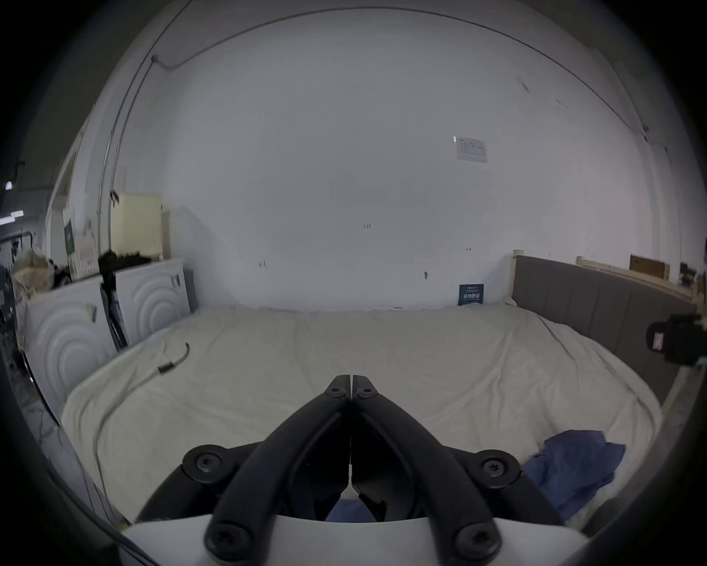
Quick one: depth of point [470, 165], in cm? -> approx. 101.4 cm
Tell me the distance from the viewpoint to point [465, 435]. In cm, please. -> approx. 31.8 cm
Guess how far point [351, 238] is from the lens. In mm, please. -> approx. 1151 mm
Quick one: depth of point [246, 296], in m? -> approx. 1.254 m
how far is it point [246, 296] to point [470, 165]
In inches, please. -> approx. 64.4 in
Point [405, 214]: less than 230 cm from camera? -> yes
